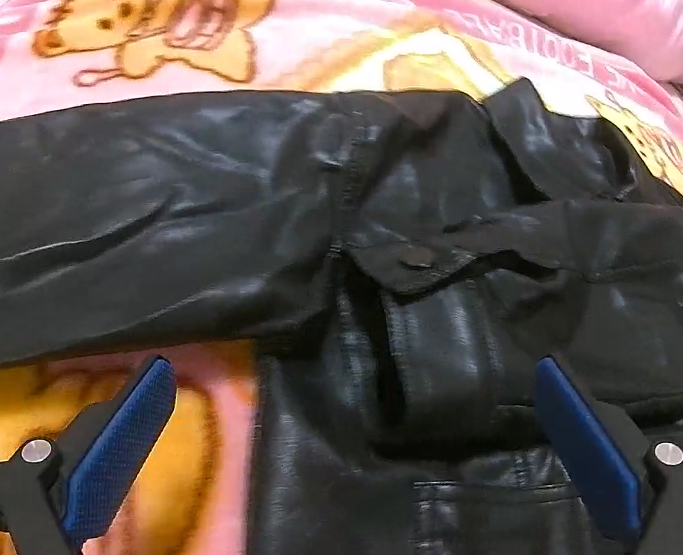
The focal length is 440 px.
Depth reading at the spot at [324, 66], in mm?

333

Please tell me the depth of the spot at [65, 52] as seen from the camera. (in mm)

262

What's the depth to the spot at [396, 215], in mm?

238

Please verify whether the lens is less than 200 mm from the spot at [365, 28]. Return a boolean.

false

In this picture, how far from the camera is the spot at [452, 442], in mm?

166

